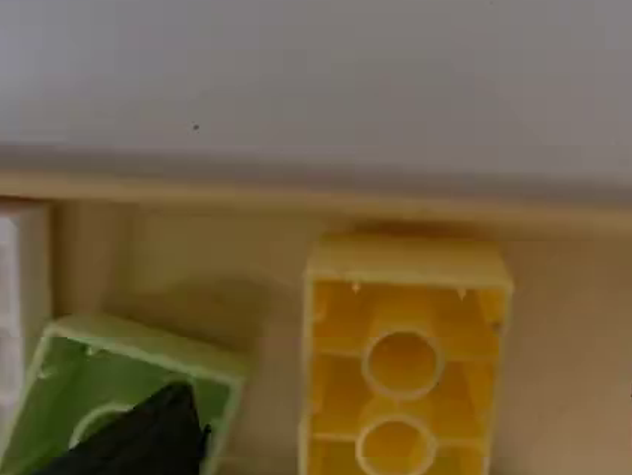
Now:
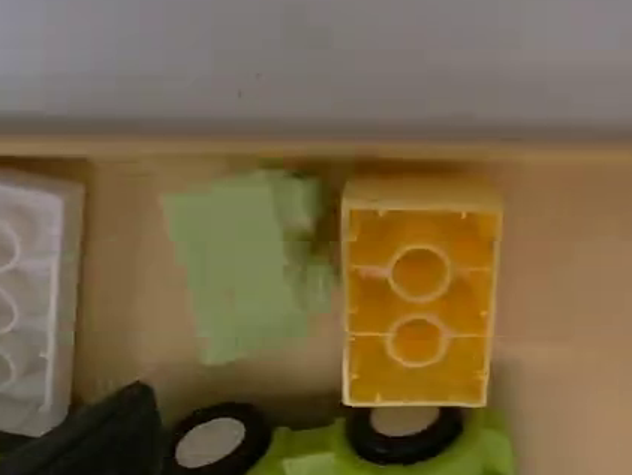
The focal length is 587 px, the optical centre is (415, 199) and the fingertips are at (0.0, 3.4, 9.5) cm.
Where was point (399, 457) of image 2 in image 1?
out of view
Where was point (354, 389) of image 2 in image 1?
out of view
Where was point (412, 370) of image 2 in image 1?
out of view
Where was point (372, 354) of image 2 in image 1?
[336, 464]
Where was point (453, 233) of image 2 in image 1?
[447, 312]
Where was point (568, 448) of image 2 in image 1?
out of view
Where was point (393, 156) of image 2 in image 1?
[374, 214]
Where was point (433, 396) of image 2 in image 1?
out of view
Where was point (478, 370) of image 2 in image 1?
out of view
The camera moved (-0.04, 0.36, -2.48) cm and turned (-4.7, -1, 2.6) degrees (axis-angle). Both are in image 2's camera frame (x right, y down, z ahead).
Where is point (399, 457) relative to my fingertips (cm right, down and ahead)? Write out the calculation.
Match in image 1: out of view, so can't triangulate
Depth by eye ≈ 13.6 cm
Right of the camera = (x - centre x) * depth / focal length = (399 - 415) * 13.6 / 587 = -0.4 cm
Down from the camera = (y - centre y) * depth / focal length = (457 - 199) * 13.6 / 587 = 6.0 cm
Offset = (right, down, depth) - fingertips = (-0.4, 6.0, 13.6) - (0.0, 3.4, 9.5) = (-0.4, 2.6, 4.1) cm
Between the fingers? no
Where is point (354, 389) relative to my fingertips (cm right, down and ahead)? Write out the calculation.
Match in image 1: out of view, so can't triangulate
Depth by eye ≈ 13.1 cm
Right of the camera = (x - centre x) * depth / focal length = (354 - 415) * 13.1 / 587 = -1.4 cm
Down from the camera = (y - centre y) * depth / focal length = (389 - 199) * 13.1 / 587 = 4.2 cm
Offset = (right, down, depth) - fingertips = (-1.4, 4.2, 13.1) - (0.0, 3.4, 9.5) = (-1.4, 0.8, 3.6) cm
Between the fingers? no
